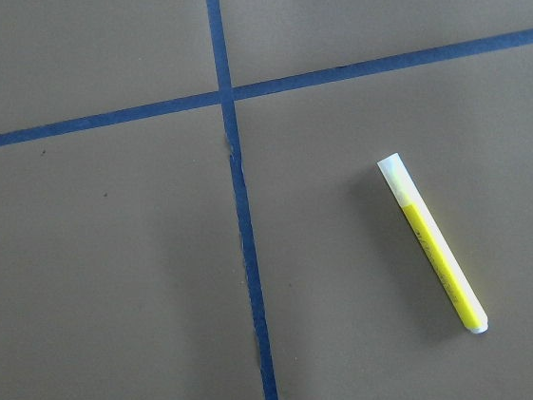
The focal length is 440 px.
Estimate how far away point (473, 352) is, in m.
0.303
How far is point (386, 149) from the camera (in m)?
0.316
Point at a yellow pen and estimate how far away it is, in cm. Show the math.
Position in the image: (456, 284)
Endpoints: (386, 157), (481, 331)
Apparent size = √((481 - 386)² + (331 - 157)²) = 198 px
True size ≈ 13.3 cm
Depth = focal length × true size / apparent size = 440 × 13.3 / 198 = 29.6 cm
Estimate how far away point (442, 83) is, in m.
0.311
